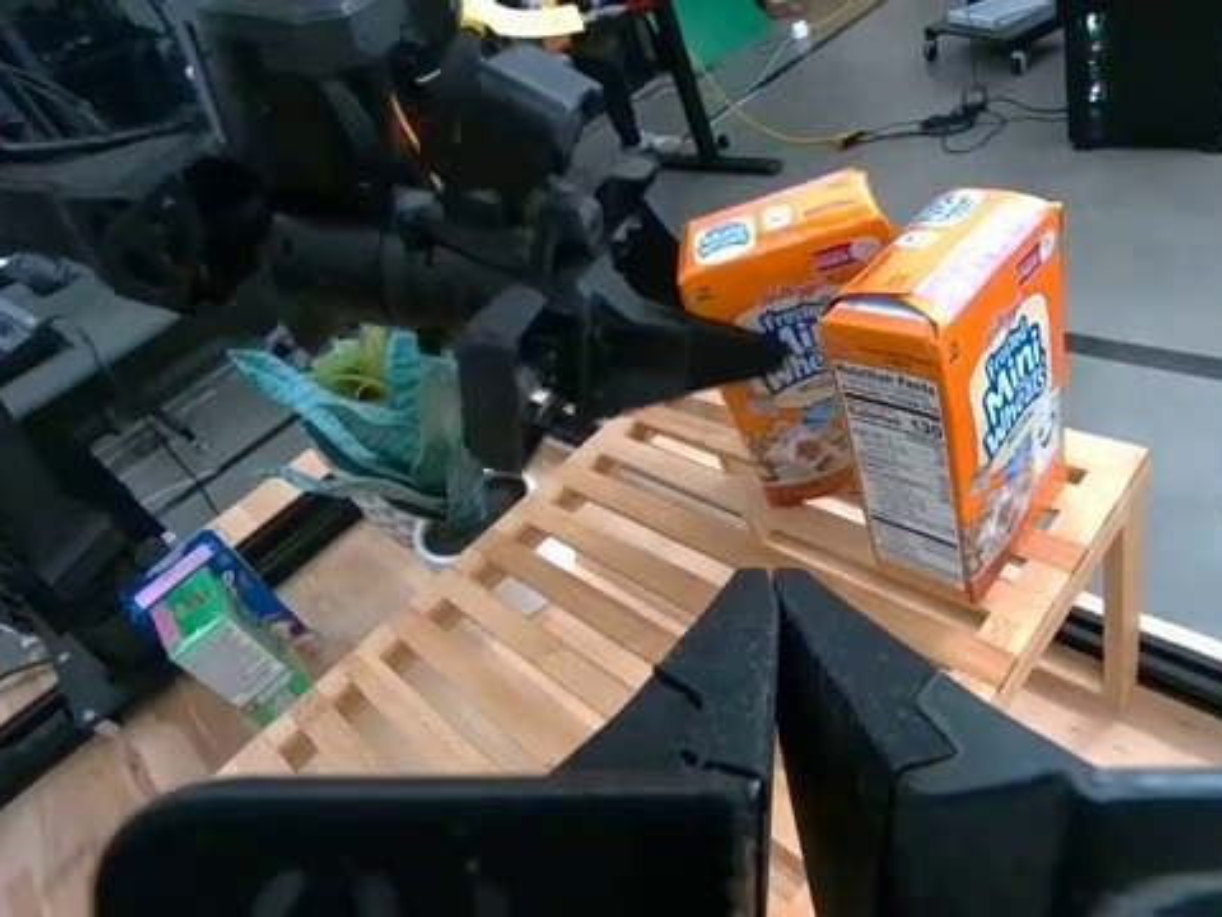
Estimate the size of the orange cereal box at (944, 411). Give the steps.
Actual size ≈ 13.3 cm
Endpoints: (944, 194), (944, 584)
Size in the image = 584 - 194 = 390 px
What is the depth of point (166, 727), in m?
0.65
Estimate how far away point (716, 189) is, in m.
3.39
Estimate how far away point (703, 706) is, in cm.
6.8
